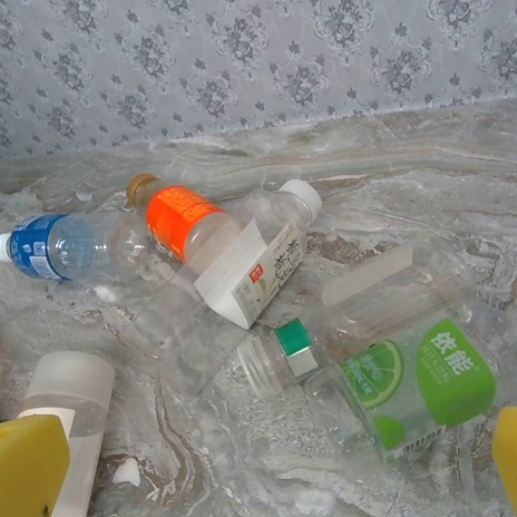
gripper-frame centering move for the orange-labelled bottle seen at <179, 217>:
8 cm left, then 5 cm down
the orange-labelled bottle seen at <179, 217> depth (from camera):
37 cm
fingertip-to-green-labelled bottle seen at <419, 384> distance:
17 cm
